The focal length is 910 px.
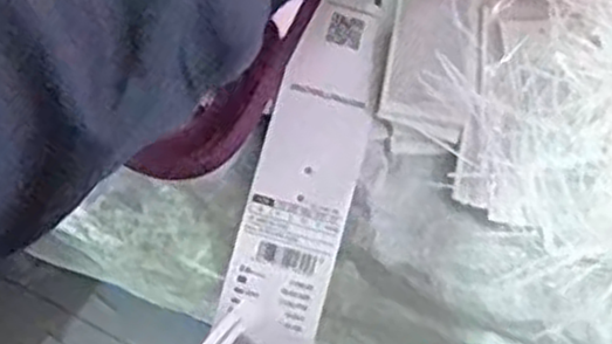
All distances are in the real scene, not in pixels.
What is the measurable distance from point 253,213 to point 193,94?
0.114 metres

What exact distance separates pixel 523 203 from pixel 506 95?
0.049 meters

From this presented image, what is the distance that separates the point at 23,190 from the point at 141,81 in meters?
0.052

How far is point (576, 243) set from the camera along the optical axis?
15.32 inches

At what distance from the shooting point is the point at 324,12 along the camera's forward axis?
425 mm

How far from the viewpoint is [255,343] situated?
365 millimetres

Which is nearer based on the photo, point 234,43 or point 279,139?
point 234,43

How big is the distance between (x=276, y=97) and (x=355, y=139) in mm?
40

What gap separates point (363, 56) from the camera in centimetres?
42.4

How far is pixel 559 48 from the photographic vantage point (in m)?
0.406

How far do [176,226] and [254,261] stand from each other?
0.085 m

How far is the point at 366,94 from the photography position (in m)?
0.416

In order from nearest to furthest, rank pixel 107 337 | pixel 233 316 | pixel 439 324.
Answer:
pixel 233 316 < pixel 439 324 < pixel 107 337

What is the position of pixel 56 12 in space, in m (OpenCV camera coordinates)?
(-0.067, -0.043, 0.243)

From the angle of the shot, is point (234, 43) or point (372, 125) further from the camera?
point (372, 125)

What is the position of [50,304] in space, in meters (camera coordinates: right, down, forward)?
(-0.257, 0.133, 0.901)

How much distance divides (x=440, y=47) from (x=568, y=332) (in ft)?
0.452

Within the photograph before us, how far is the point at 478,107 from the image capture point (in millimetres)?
405

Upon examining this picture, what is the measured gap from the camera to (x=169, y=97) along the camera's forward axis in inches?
11.06

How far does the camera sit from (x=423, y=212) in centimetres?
40.3

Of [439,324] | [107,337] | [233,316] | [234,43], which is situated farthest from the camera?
[107,337]

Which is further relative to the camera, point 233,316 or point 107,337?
point 107,337

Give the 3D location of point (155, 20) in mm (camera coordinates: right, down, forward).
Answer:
(-43, -43, 259)
